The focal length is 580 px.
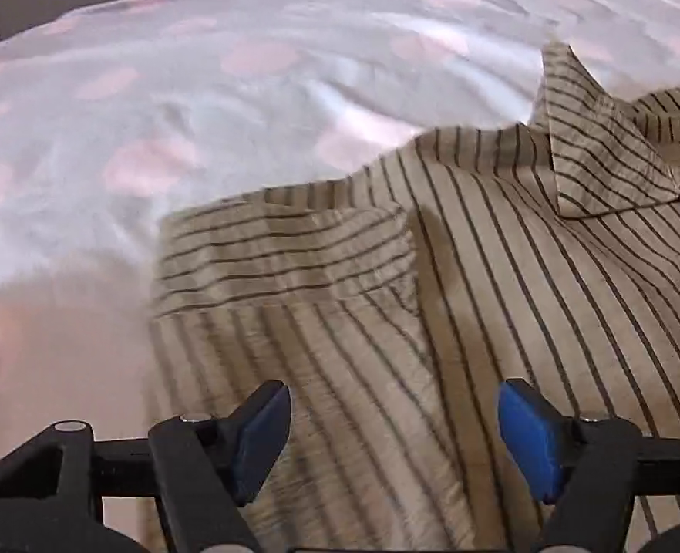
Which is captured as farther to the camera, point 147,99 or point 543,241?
point 147,99

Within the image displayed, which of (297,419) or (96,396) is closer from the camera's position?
(297,419)

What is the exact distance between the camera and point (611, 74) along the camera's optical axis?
41.0 centimetres

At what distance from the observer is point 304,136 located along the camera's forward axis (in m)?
0.37

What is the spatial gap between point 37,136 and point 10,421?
0.30 m

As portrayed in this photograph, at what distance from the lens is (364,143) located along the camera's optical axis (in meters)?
0.35

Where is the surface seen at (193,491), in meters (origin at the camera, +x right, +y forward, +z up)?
(-0.022, 0.079, -0.032)

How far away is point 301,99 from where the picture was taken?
16.03 inches

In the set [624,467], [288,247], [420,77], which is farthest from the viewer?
[420,77]

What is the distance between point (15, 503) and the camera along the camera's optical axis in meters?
0.07

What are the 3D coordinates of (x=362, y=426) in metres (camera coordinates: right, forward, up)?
(0.007, 0.187, -0.050)

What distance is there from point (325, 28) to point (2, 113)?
0.34 metres

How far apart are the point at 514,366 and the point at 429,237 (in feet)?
0.27

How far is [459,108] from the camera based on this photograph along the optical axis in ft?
1.25

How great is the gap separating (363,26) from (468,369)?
41.6 cm

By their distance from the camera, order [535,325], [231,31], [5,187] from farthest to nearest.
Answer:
[231,31] > [5,187] > [535,325]

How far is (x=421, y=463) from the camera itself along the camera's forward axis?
0.17 metres

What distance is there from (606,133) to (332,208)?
16.2 cm

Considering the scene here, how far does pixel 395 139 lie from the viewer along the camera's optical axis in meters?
0.35

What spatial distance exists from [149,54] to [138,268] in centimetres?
34.1

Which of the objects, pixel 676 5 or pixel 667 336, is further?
pixel 676 5

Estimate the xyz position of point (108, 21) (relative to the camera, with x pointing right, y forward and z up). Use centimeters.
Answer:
(-31.9, 67.5, 33.6)

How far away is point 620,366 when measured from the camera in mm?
192
